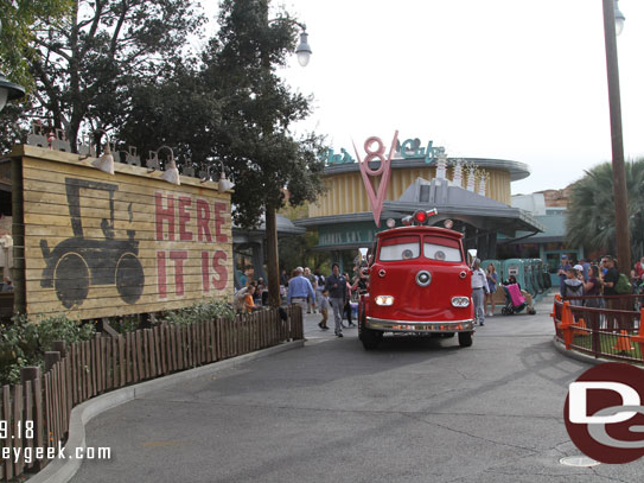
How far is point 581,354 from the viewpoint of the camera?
11.8m

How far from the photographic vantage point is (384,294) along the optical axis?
537 inches

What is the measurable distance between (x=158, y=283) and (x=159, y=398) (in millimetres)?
3350

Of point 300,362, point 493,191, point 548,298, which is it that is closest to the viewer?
point 300,362

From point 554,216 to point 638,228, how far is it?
10219 millimetres

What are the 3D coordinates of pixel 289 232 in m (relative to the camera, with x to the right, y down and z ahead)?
(-1.71, -0.51, 35.30)

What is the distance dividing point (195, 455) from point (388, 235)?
9.04m

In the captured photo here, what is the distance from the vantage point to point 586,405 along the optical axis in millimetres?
5495

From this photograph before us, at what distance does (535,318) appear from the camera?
839 inches

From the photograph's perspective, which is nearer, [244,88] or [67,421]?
[67,421]

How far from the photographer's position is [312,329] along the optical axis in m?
20.6

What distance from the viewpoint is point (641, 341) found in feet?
32.7

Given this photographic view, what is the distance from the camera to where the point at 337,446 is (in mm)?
6482

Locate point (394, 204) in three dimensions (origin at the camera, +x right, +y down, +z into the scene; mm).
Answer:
(3175, -1615, 29105)

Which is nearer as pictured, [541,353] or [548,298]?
[541,353]

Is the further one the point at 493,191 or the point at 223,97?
the point at 493,191

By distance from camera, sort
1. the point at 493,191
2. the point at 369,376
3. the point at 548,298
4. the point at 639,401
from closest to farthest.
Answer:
the point at 639,401 < the point at 369,376 < the point at 548,298 < the point at 493,191

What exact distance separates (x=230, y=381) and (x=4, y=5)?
20.6 ft

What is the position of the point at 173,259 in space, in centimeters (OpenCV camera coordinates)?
(-290, 35, 1291)

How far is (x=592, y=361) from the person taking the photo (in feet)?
36.9

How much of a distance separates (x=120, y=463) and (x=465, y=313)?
8.80m

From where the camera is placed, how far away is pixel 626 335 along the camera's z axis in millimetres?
10587

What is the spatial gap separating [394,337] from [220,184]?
5.92m
